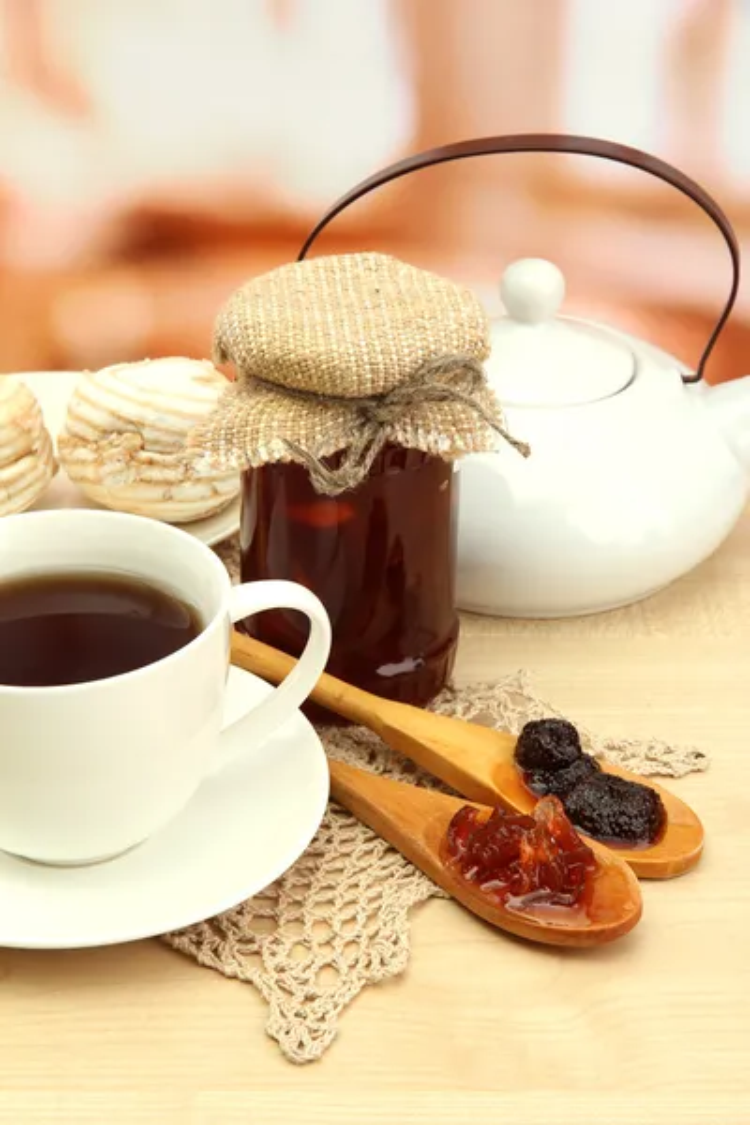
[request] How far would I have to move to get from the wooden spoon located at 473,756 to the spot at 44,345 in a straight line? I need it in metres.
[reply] 0.479 metres
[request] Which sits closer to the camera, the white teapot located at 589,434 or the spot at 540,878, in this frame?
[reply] the spot at 540,878
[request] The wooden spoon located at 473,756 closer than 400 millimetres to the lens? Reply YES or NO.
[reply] NO
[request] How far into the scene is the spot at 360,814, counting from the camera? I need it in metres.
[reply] 0.790 metres
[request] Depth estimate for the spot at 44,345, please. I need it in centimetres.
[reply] 119.7 centimetres
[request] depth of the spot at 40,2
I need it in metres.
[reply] 1.104 metres
